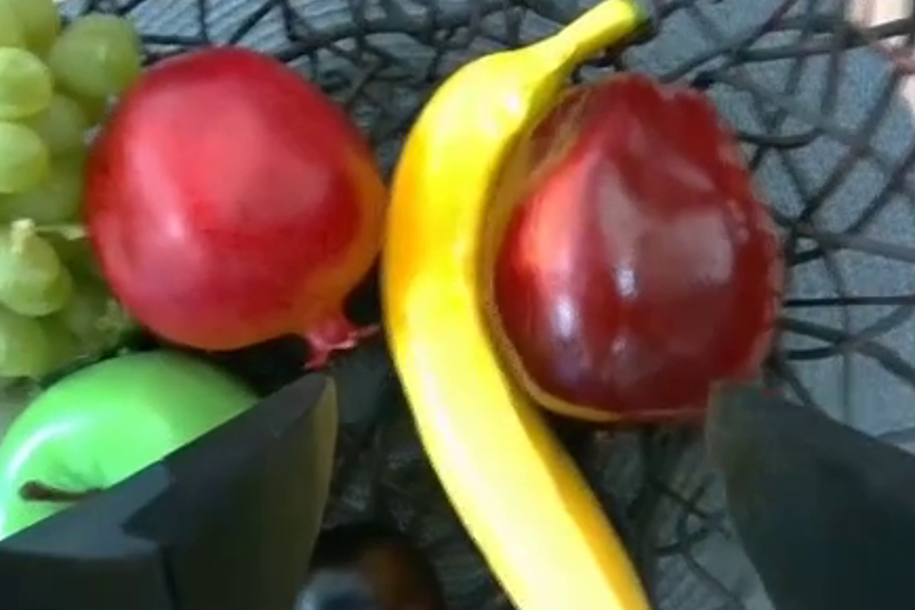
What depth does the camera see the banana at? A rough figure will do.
That's 18 centimeters.
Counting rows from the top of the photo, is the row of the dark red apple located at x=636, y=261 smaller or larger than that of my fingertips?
The row number is smaller for the dark red apple located at x=636, y=261.
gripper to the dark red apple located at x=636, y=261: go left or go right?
It's right for the dark red apple located at x=636, y=261.
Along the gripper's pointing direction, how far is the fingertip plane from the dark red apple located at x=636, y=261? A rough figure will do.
It's 5 centimeters.
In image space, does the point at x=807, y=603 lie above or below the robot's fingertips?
The point at x=807, y=603 appears below the robot's fingertips in the photo.
